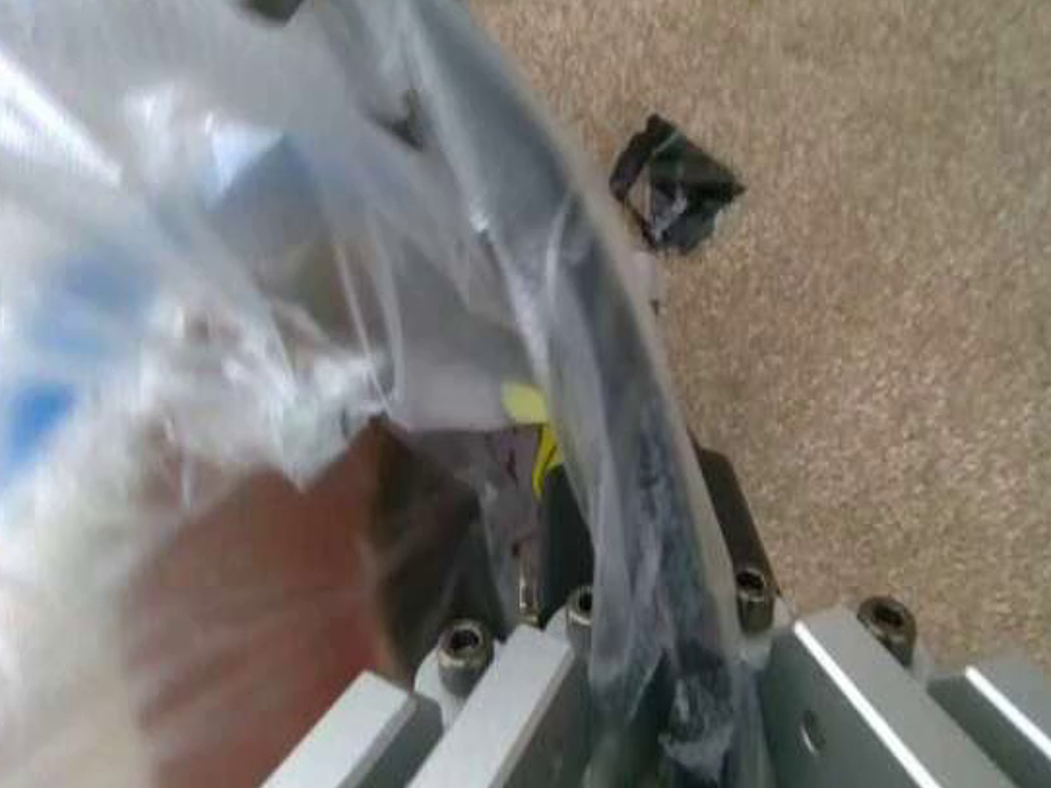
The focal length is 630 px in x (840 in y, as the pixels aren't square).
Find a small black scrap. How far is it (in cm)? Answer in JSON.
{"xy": [677, 179], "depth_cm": 33.5}
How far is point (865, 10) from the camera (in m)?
0.294
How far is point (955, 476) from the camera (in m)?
0.272
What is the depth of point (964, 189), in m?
0.273
